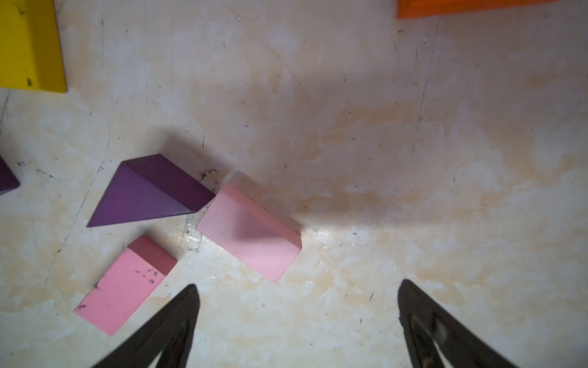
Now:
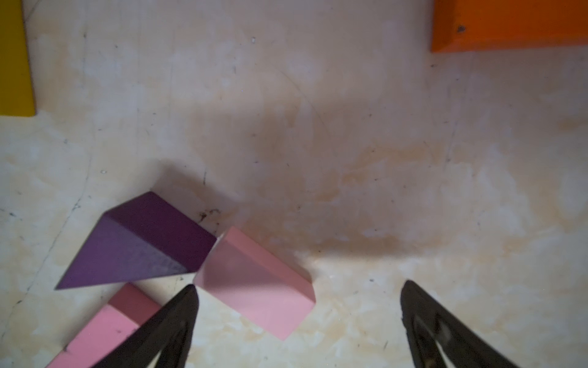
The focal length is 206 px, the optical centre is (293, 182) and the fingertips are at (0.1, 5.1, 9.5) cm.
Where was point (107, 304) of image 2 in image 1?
[127, 248]
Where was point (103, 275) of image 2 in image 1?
[123, 215]
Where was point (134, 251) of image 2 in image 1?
[147, 195]
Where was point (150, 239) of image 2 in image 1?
[159, 186]
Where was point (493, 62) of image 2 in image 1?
[458, 24]
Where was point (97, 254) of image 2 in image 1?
[117, 197]
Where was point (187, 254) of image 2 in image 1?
[190, 200]
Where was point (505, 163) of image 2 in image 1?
[476, 121]
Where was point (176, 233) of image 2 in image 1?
[180, 185]
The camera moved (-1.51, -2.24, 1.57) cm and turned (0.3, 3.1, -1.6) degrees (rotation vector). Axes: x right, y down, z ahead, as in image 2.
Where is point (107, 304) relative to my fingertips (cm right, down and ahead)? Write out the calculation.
In image 1: (127, 248)
Lens distortion: small
Corrected for the turn = (127, 248) rotated by (-0.3, -3.1, 1.6) degrees = (106, 247)
Shift in y = 247 − 304 = -57 px
Pixels from centre = 247 − 182 = 65 px
Depth = (focal length × move down − pixels from centre × move ahead) ÷ shift = (206 × (-2.24) − 65 × 1.57) ÷ (-57) = (-461.44 − 102.05) ÷ (-57) = -563.49 ÷ (-57) = 9.9 cm
Right of the camera ≈ -8.9 cm
Down from the camera ≈ 5.5 cm
Offset = (right, down, depth) − fingertips = (-8.9, 5.5, 9.9) − (0.1, 5.1, 9.5) = (-9.0, 0.4, 0.4) cm
Between the fingers? no
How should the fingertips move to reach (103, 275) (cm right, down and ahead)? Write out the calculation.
In image 1: (123, 215)
Lens distortion: small
Corrected for the turn = (123, 215) rotated by (-0.3, -3.1, 1.6) degrees = (102, 213)
Shift in y = 213 − 275 = -62 px
Pixels from centre = 213 − 182 = 31 px
Depth = (focal length × move down − pixels from centre × move ahead) ÷ shift = (206 × (-2.24) − 31 × 1.57) ÷ (-62) = (-461.44 − 48.67) ÷ (-62) = -510.11 ÷ (-62) = 8.2 cm
Right of the camera ≈ -7.6 cm
Down from the camera ≈ 3.5 cm
Offset = (right, down, depth) − fingertips = (-7.6, 3.5, 8.2) − (0.1, 5.1, 9.5) = (-7.7, -1.6, -1.3) cm
Between the fingers? no
